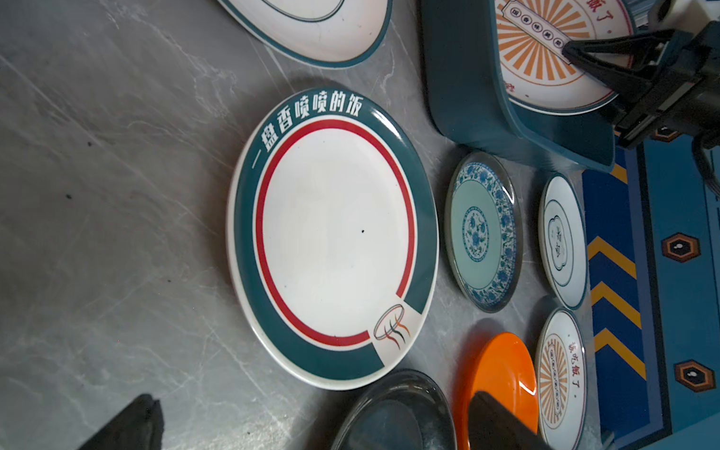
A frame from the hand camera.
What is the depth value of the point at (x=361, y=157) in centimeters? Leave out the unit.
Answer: 24.2
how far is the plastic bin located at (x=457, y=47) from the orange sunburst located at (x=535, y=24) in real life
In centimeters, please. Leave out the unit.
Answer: 13.9
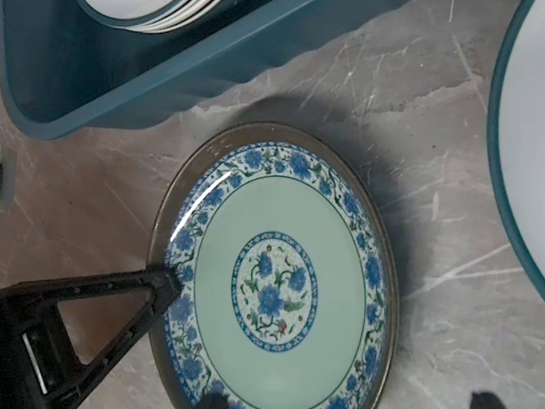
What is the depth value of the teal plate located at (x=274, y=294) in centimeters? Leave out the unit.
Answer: 26.7
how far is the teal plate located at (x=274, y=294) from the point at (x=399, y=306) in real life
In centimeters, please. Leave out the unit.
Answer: 6.7
